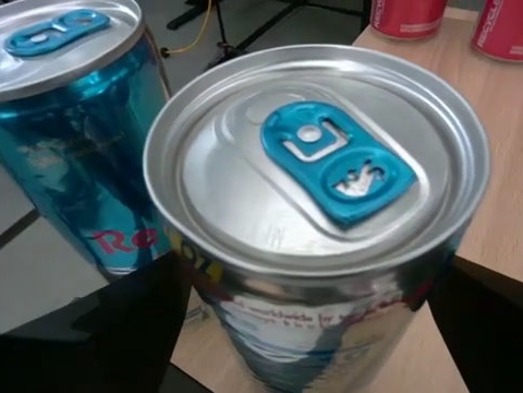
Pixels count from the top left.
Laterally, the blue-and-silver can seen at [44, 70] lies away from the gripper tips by 6.0 centimeters to the left.
